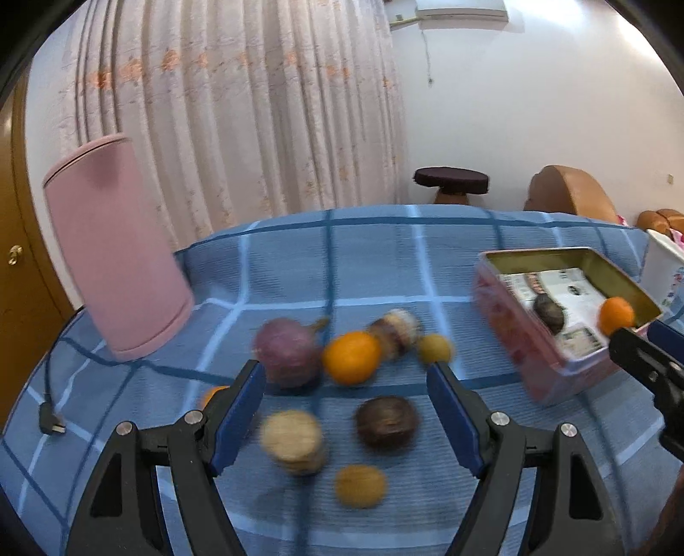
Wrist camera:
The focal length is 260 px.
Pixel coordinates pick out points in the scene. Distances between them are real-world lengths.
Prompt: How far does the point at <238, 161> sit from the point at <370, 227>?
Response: 94.7 centimeters

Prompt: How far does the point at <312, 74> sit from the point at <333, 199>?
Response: 77.3 centimeters

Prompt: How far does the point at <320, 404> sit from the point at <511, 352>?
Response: 15.5 centimeters

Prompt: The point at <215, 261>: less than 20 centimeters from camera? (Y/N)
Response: N

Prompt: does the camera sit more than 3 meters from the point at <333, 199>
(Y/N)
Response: N

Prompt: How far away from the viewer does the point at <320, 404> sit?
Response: Roughly 17.1 centimeters.

